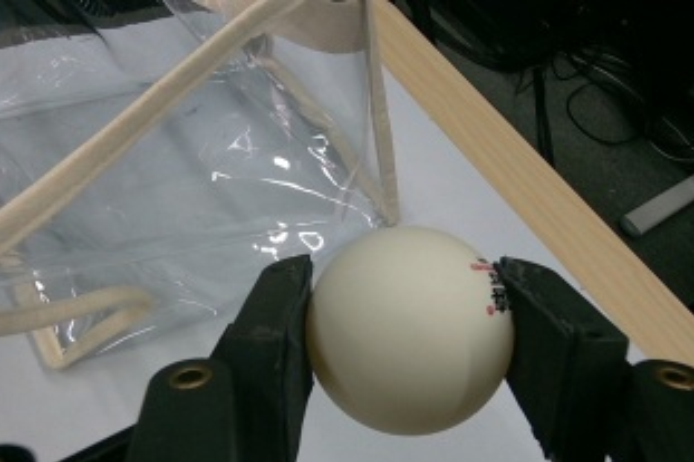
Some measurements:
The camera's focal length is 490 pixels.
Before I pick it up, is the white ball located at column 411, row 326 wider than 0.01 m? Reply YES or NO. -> YES.
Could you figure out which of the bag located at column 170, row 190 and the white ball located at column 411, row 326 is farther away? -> The bag.
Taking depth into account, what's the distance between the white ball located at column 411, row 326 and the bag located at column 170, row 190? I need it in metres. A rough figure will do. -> 0.31 m.
